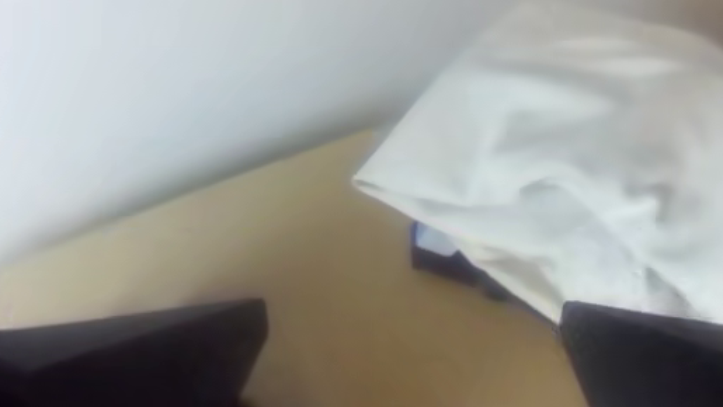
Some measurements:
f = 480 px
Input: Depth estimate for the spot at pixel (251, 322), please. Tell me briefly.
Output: 10.1 centimeters.
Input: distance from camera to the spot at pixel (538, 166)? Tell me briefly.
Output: About 20.0 centimeters.
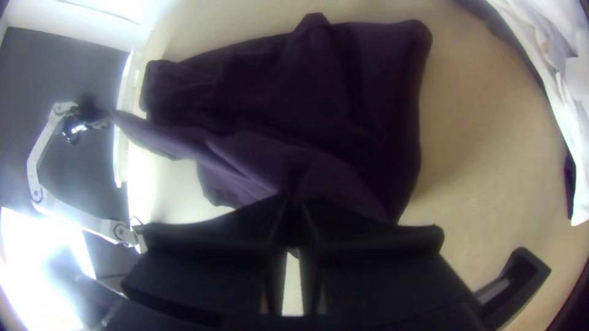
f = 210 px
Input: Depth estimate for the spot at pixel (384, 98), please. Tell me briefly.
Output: 14.6 centimeters.
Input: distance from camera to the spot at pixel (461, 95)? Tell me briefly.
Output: About 14.0 centimeters.
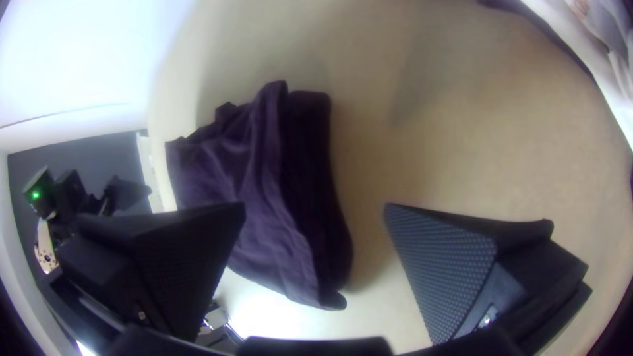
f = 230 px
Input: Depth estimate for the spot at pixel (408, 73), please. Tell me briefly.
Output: 12.6 centimeters.
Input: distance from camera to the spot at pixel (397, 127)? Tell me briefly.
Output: About 13.7 centimeters.
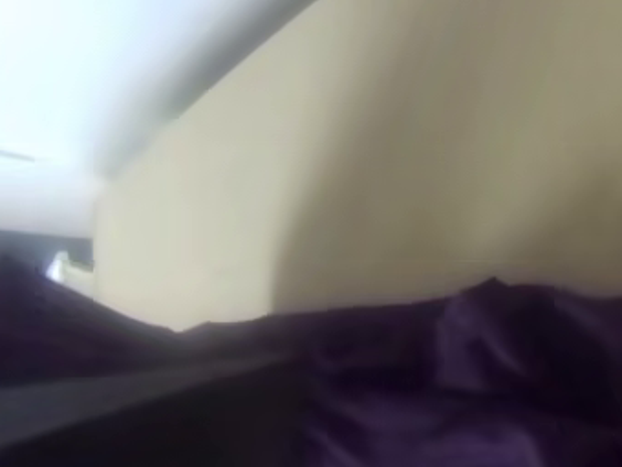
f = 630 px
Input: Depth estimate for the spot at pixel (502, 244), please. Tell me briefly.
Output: 30.2 centimeters.
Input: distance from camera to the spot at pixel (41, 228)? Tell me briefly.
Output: About 167.9 centimeters.
